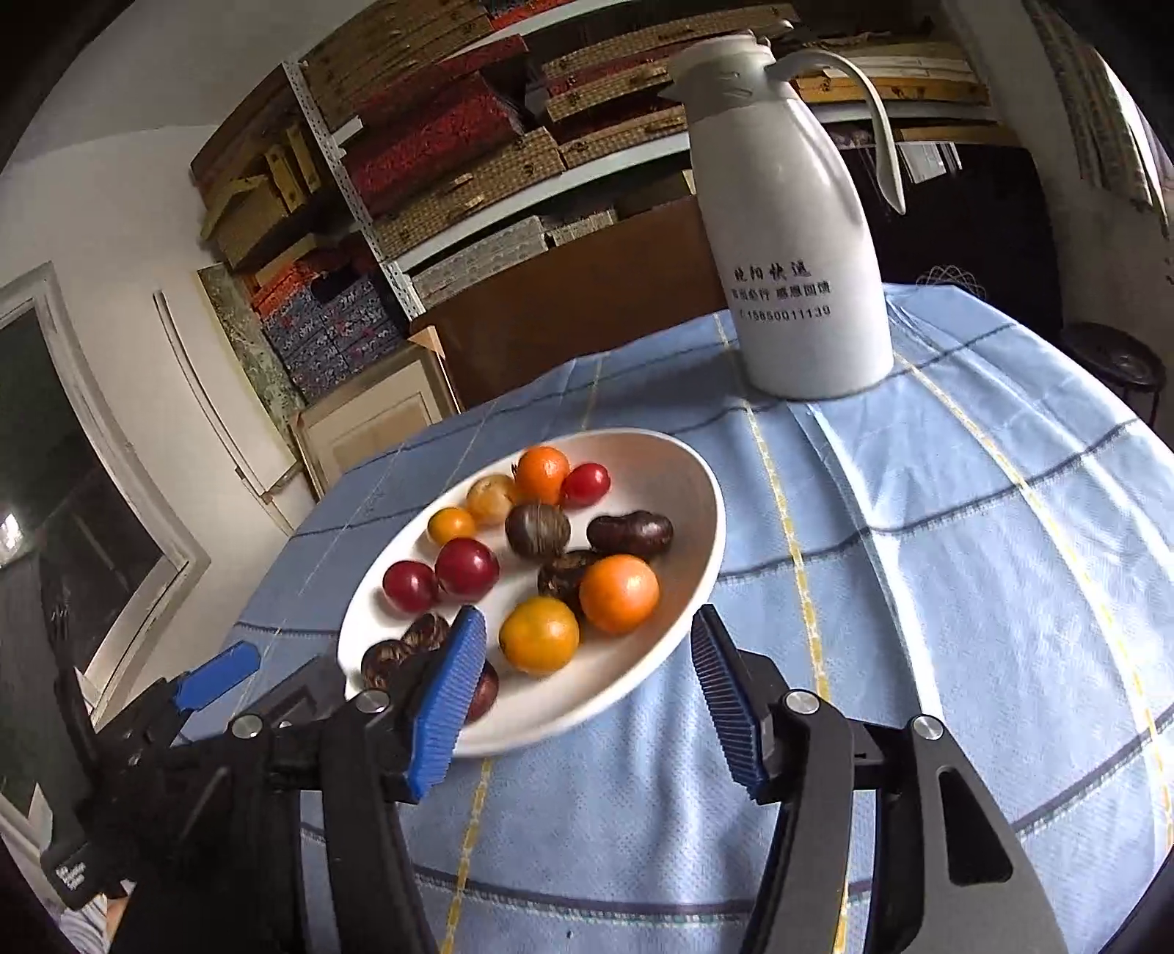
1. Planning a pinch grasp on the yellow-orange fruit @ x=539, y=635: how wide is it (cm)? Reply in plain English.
About 3.7 cm.
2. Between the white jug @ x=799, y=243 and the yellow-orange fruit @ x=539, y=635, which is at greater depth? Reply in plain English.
It would be the white jug.
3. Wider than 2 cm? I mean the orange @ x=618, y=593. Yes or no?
yes
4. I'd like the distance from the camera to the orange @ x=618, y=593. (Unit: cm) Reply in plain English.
Close to 20.0 cm.
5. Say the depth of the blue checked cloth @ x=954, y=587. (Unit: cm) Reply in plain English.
15.6 cm or so.
